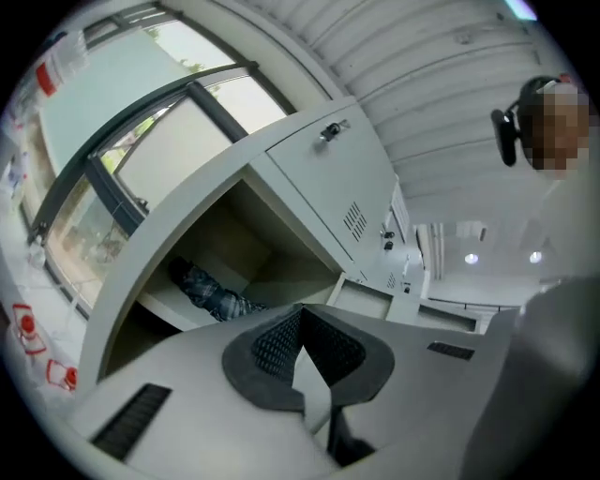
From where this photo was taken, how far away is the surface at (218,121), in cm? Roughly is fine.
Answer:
Maybe 74 cm.
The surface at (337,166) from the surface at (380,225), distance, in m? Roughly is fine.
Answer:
Just about 0.21 m.
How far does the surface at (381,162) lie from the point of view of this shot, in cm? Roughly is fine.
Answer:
The depth is 39 cm.
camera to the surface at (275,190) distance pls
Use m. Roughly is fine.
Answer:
Around 0.18 m.
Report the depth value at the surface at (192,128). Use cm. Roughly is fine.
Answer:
Depth: 69 cm.
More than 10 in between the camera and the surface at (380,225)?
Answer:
Yes.
